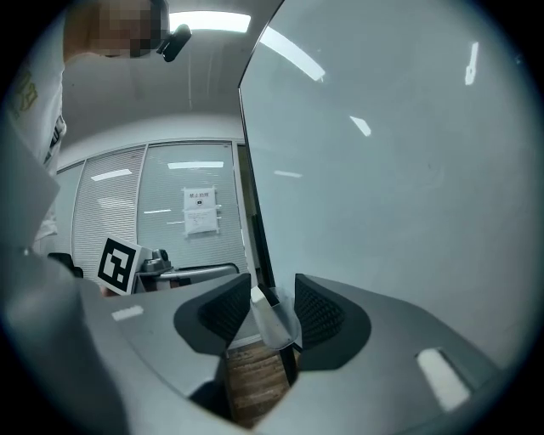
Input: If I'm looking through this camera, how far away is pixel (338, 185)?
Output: 4.9in.
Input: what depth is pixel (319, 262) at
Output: 6.2in.
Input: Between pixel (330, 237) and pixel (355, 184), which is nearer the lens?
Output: Pixel (355, 184).
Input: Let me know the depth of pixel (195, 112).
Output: 53.5in.
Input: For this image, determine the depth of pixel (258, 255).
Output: 11.7in.
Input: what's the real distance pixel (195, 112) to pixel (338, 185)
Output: 86.5in.
